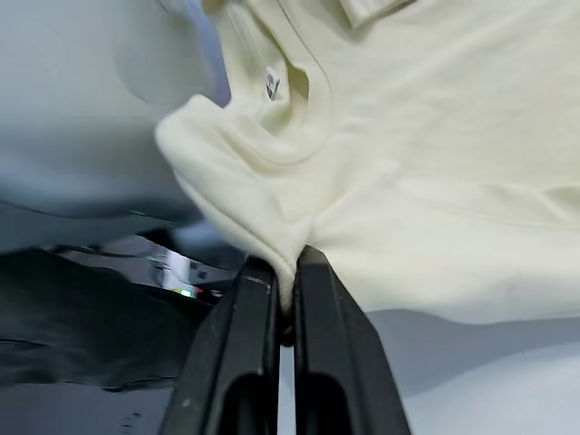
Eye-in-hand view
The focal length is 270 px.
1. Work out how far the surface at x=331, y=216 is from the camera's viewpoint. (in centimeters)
About 11.4cm from the camera.
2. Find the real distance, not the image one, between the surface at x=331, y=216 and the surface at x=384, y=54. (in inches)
Roughly 5.0in.
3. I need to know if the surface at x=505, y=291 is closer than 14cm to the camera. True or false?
true
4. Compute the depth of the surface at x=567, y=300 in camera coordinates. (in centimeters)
Close to 10.2cm.
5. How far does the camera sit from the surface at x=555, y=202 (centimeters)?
It's 11.9cm away.
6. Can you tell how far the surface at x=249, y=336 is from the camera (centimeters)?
It's 5.8cm away.
